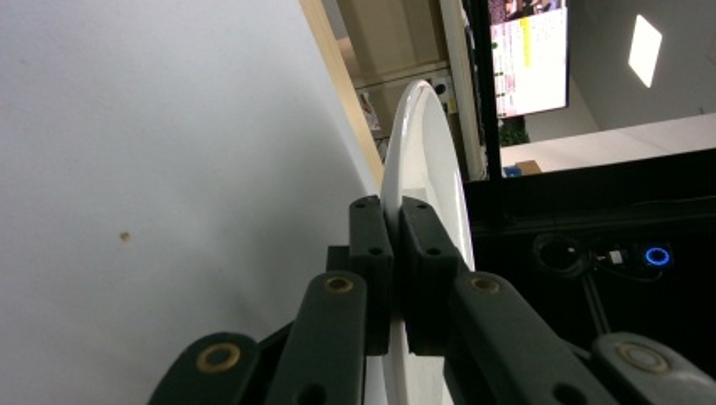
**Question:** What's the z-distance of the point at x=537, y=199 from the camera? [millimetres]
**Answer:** 1207 millimetres

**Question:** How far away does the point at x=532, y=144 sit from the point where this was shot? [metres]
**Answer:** 2.288 metres

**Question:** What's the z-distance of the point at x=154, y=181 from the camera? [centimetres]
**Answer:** 9.6 centimetres

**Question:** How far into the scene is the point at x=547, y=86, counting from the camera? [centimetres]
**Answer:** 154.0 centimetres

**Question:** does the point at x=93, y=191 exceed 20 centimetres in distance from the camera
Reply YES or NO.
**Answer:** NO

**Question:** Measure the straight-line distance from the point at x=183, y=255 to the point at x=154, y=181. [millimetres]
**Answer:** 22 millimetres

